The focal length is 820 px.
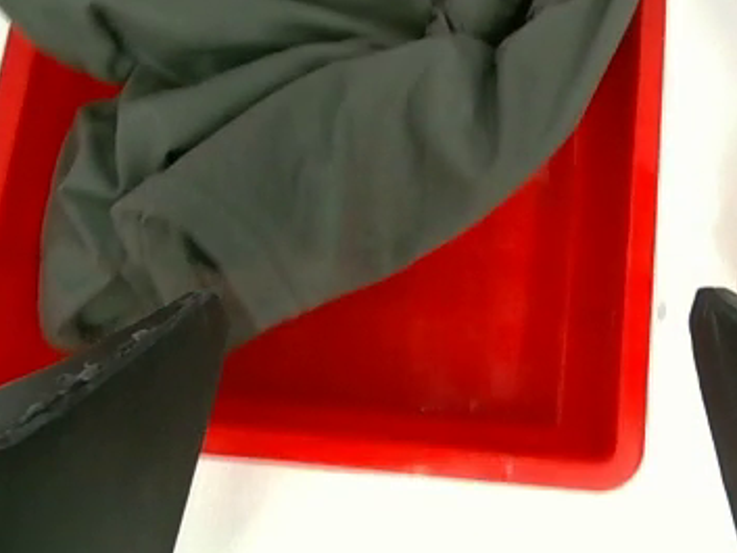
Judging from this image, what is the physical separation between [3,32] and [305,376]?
0.801 ft

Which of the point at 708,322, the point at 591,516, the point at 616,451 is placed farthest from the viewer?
the point at 591,516

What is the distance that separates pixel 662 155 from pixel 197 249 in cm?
26.5

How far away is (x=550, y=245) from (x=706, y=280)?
3.61 inches

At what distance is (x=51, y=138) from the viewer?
1.253 ft

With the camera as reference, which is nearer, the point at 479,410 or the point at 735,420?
the point at 735,420

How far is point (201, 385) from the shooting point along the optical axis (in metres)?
0.14

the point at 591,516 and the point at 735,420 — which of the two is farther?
the point at 591,516

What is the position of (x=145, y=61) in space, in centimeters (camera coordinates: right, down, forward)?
(-9.5, -9.2, 35.2)

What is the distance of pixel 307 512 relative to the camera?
413 mm

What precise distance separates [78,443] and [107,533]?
0.051 ft

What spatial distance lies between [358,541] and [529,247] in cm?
17.1

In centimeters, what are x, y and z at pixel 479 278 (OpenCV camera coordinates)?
(5.8, 0.1, 42.4)

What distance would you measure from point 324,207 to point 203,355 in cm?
19.8

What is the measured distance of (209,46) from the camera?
35.2 cm

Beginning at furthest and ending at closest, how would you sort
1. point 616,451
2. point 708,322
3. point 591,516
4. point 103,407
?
point 591,516, point 616,451, point 708,322, point 103,407

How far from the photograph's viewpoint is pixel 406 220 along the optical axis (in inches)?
14.48

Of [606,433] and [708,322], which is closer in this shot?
[708,322]

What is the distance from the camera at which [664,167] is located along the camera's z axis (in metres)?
0.44

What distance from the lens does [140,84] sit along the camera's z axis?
35.2cm

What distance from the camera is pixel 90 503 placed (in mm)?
104

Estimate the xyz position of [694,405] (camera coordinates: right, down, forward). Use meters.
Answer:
(0.173, 0.069, 0.422)

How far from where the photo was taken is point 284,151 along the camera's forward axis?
1.092ft
